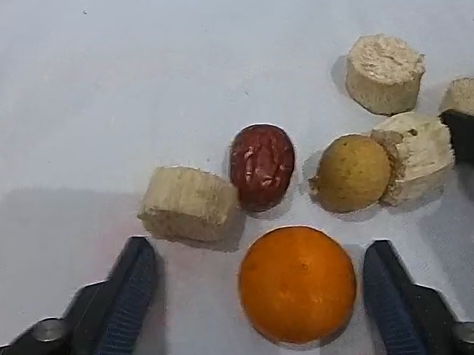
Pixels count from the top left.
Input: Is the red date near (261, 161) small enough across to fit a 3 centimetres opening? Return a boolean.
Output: True
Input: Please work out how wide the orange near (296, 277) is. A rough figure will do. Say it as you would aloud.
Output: Three centimetres.
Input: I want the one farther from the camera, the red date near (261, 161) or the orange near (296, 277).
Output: The red date.
